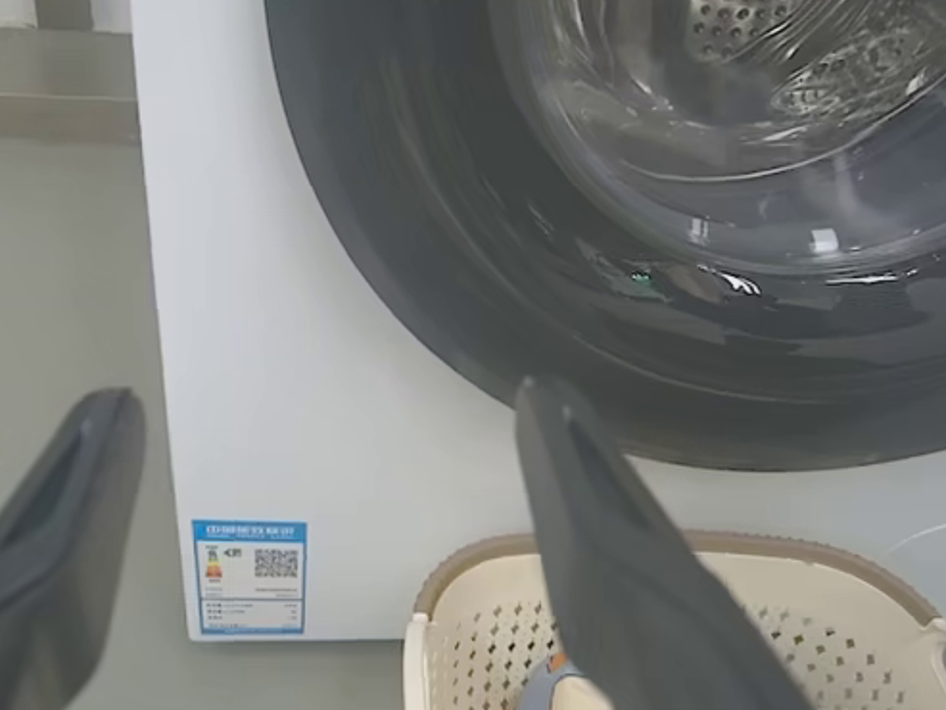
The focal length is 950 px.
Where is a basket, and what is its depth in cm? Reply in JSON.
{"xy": [864, 639], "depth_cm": 51.4}
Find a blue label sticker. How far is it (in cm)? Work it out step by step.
Location: (250, 553)
Endpoints: (196, 577), (306, 577)
Size in pixels = 306 − 196 = 110 px
Actual size ≈ 6.1 cm
Distance = focal length × actual size / size in pixels = 950 × 6.1 / 110 = 52.7 cm
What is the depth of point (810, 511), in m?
0.55
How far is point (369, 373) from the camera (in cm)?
46.1
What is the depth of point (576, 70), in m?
0.42
